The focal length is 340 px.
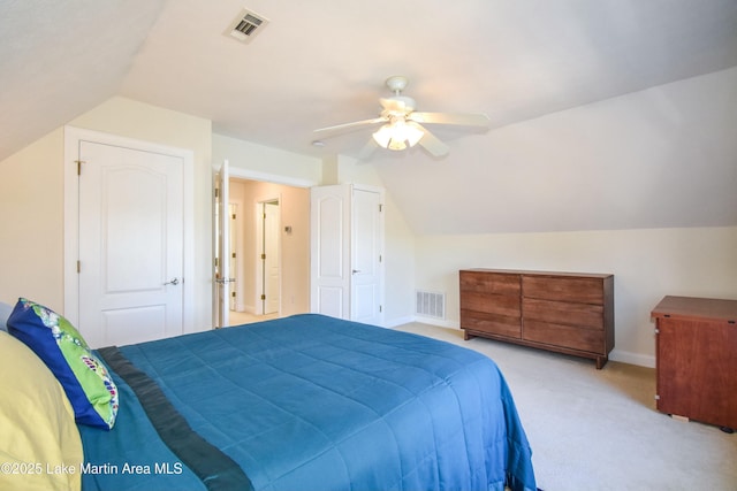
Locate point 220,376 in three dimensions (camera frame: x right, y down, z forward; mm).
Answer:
(-653, 579, 1518)

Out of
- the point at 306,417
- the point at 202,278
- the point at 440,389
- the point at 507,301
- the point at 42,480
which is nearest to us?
the point at 42,480

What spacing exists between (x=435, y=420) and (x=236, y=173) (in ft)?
11.4

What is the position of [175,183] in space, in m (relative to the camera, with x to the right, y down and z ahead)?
(-1.80, -0.58, 3.21)

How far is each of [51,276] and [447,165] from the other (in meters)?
3.97

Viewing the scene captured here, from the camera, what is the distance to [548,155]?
139 inches

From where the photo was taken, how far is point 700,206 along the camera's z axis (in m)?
3.18

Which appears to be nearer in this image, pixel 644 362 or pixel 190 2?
pixel 190 2

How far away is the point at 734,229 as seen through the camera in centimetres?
318

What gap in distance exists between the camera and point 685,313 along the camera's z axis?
2.54m

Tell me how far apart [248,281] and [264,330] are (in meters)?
4.58

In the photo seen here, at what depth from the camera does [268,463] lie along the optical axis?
3.05 ft

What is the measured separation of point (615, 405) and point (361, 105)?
10.6 ft

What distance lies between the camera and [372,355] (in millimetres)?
1789

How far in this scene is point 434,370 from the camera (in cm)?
156

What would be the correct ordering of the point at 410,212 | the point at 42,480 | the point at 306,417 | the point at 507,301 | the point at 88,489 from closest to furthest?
the point at 42,480
the point at 88,489
the point at 306,417
the point at 507,301
the point at 410,212

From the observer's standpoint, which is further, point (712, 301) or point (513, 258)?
point (513, 258)

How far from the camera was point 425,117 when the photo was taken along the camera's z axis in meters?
2.44

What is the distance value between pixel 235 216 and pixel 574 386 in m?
6.00

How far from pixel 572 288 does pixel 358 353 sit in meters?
2.89

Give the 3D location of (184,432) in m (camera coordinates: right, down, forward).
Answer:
(-0.57, 0.58, 1.06)

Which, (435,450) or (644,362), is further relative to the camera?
(644,362)

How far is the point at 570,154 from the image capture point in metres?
3.41
